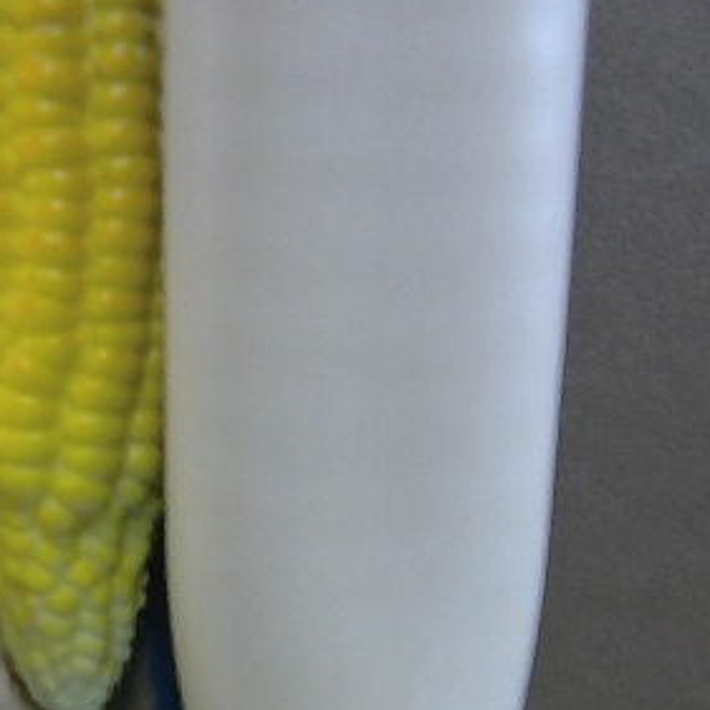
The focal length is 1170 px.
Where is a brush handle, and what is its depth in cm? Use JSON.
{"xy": [375, 61], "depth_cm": 9.3}
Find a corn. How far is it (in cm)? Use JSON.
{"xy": [6, 29], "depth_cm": 11.9}
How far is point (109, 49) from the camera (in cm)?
11.6
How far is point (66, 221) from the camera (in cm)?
12.2
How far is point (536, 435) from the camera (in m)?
0.103
